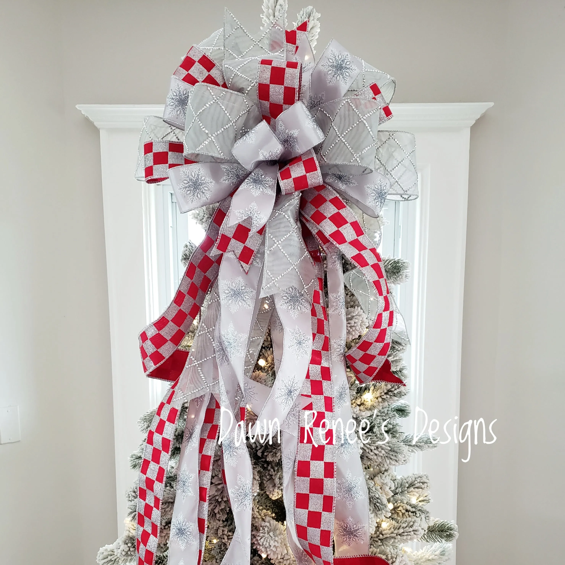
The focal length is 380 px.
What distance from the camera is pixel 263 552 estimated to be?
21.6 inches

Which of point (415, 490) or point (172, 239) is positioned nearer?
point (415, 490)

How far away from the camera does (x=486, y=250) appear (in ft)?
4.01

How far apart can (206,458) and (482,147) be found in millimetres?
1185

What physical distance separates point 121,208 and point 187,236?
0.70 ft

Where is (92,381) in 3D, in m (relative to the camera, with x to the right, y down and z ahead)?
(-0.62, 0.33, 1.25)

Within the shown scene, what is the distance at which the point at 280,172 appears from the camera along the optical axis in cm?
46

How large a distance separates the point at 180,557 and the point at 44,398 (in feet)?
2.87

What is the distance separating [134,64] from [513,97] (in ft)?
3.76

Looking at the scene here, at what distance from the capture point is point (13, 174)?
1070mm

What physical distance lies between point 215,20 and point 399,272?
3.29 ft

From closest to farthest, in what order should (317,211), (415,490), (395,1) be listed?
1. (317,211)
2. (415,490)
3. (395,1)

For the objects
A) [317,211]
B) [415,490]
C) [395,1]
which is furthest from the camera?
[395,1]

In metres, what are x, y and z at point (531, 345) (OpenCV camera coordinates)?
(0.76, 0.19, 1.16)

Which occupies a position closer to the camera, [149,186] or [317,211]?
[317,211]

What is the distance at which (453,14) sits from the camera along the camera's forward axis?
3.75 feet

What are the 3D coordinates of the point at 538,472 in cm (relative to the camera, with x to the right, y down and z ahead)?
(78, 58, 116)

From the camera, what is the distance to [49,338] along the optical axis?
118 centimetres

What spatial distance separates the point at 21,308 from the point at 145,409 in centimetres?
48

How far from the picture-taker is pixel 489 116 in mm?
1179

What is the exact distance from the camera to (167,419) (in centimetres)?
55

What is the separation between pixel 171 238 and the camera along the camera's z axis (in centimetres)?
126

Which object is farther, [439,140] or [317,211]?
[439,140]
